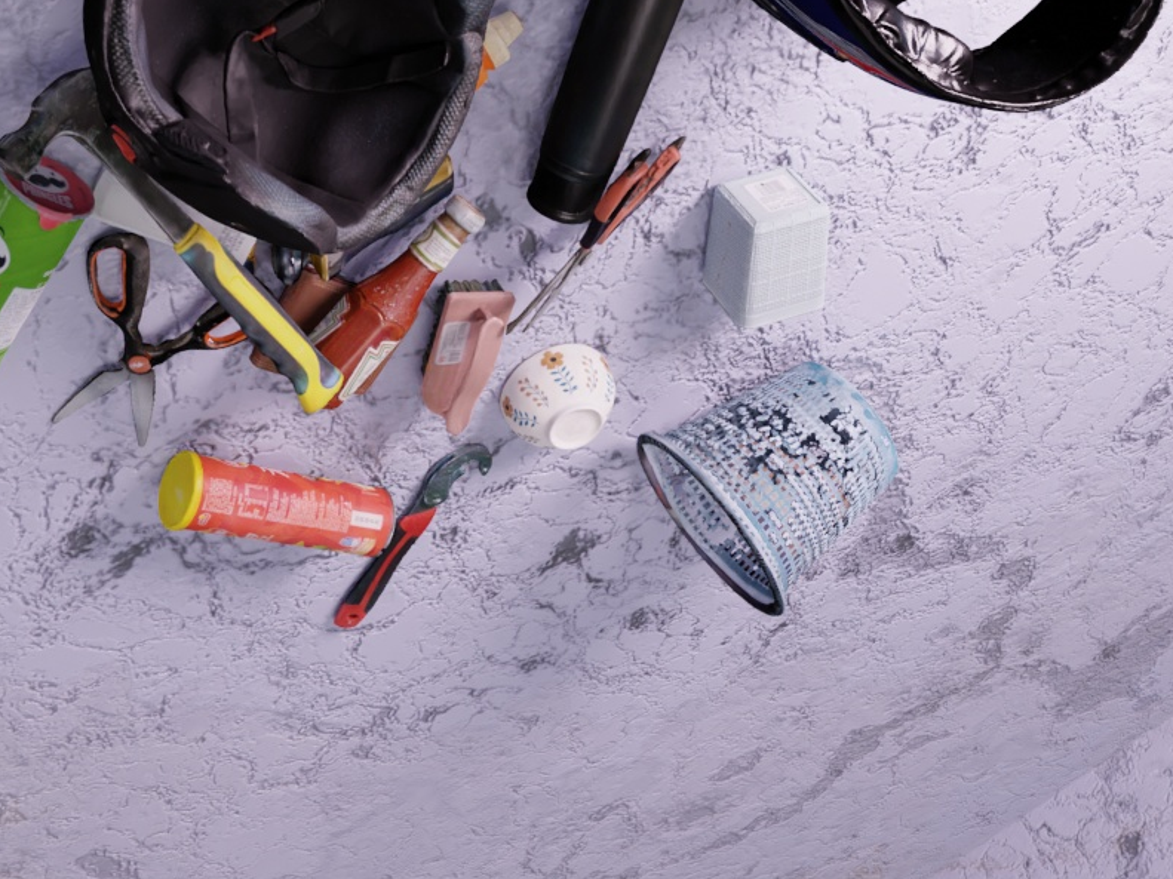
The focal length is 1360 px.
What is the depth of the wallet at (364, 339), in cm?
116.4
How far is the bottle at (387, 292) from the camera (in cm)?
111.0
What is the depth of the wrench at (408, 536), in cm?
139.6
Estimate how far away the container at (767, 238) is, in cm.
122.8
